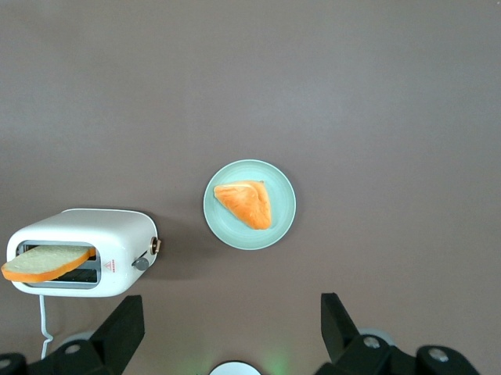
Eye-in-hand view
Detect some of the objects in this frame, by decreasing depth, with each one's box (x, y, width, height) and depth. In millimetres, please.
1. light green plate: [204, 159, 92, 91], 677 mm
2. bread slice: [214, 180, 58, 50], 628 mm
3. white toaster: [6, 209, 154, 88], 543 mm
4. bread slice: [1, 245, 95, 38], 492 mm

